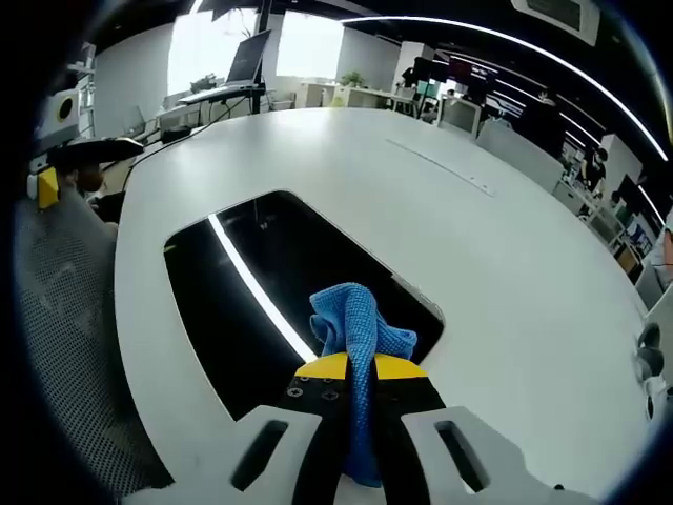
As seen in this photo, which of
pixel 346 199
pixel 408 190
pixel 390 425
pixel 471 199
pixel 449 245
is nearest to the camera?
pixel 390 425

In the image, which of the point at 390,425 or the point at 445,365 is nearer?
the point at 390,425

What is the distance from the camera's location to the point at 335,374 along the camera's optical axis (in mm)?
83

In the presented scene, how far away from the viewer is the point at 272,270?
16.6cm

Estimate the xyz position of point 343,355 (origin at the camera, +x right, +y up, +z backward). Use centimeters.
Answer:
(-0.3, -4.7, -9.9)

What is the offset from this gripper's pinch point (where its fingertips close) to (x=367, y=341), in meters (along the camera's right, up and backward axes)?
(-0.003, 0.014, 0.026)

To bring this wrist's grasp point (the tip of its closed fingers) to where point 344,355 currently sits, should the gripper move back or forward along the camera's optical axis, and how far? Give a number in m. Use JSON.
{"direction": "back", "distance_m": 0.029}

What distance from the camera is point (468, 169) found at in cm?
47.2

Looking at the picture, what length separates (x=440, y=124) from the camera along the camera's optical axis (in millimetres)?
1849

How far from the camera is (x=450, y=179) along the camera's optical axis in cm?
38.8

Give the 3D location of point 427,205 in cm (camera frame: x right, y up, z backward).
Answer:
(10.7, 6.9, -28.6)

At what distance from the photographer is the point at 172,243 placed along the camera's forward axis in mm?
167

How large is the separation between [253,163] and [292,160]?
0.064 m

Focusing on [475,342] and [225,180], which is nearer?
[475,342]

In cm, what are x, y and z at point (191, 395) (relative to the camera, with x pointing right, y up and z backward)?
(-9.7, -8.6, -9.1)

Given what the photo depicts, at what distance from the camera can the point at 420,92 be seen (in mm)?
2934

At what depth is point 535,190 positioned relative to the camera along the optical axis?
0.563m

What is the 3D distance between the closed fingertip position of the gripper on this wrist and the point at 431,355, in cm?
4.9

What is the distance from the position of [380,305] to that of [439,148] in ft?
1.912

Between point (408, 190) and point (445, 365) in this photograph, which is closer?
point (445, 365)

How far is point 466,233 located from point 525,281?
0.102m

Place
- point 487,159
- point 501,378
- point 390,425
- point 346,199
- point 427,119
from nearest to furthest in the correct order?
point 390,425
point 501,378
point 346,199
point 487,159
point 427,119

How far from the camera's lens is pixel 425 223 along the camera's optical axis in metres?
0.253

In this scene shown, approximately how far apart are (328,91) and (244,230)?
4.524 meters

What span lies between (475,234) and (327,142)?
339mm

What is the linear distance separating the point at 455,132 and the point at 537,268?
6.648 ft

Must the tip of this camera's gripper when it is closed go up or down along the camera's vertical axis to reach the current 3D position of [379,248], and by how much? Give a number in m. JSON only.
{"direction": "up", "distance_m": 0.062}
